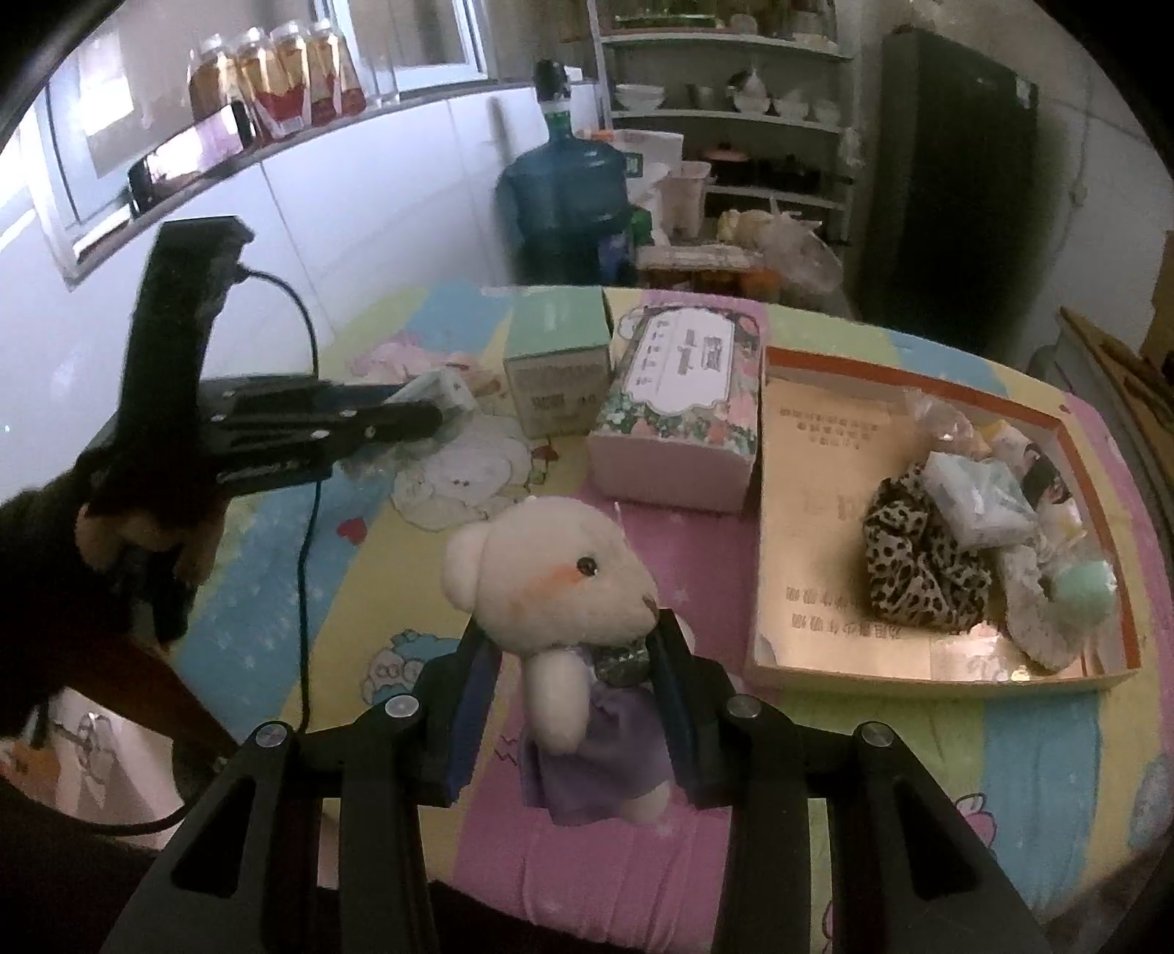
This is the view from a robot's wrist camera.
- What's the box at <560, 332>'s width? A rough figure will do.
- 6 cm
